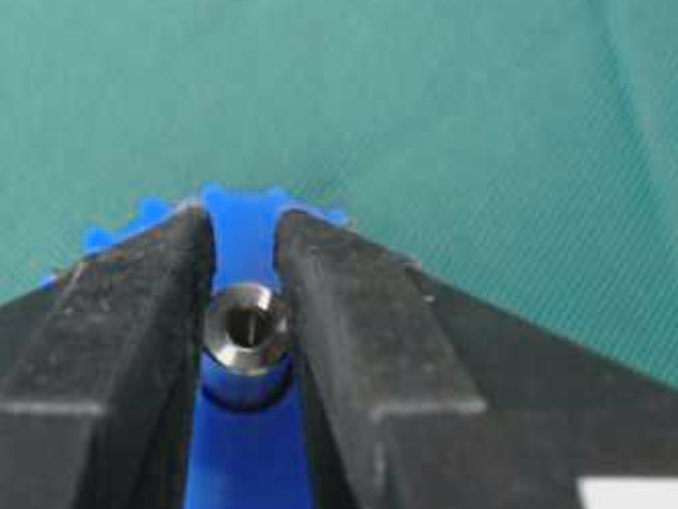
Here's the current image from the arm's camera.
Any idea how far the point at (611,110) is from the point at (39,393), in cm?
Answer:
18.0 cm
Work out how far the point at (436,108) is from the point at (593,424). In cm, please.
Answer:
16.2 cm
If I drew a straight line from the point at (418,74) to the point at (607,86), how long would it be, in cm?
Answer:
3.6 cm
Let me know the depth of the point at (49,117). In cm, please.
Answer:
22.9 cm
